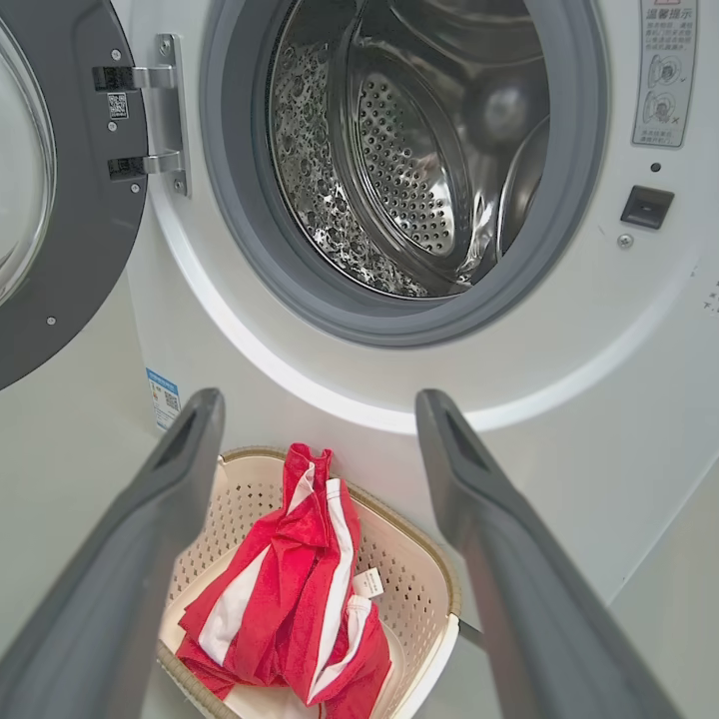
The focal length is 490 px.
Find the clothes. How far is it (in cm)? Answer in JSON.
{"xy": [293, 600], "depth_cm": 43.2}
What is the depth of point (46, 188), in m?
0.387
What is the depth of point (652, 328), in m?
0.282
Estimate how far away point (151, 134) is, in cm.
44.0
